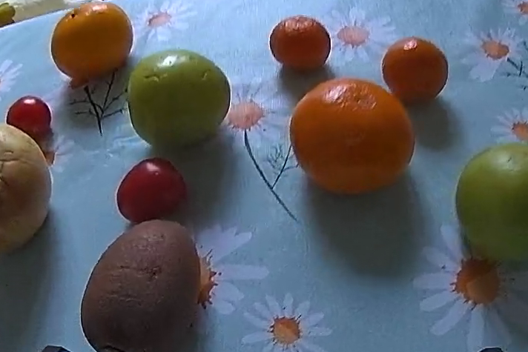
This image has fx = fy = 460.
Is the list [the big orange at (350, 127), the small red cherry tomato at (152, 190)] already sorted by image x from largest to smallest, with x growing rightward? Answer in JSON.
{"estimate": "yes"}
If this camera image were flipped horizontally once, which side of the small red cherry tomato at (152, 190) would the big orange at (350, 127) be on: left or right? Answer in JSON.
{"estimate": "left"}
If you kept only the pixel columns with index above width / 2, would the brown kiwi at (144, 284) still be visible? Answer in JSON.
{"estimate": "no"}
Should someone behind the camera, looking the same way, grab the brown kiwi at (144, 284) with their right or left hand to avoid reaching across their body? Answer in JSON.
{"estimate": "left"}
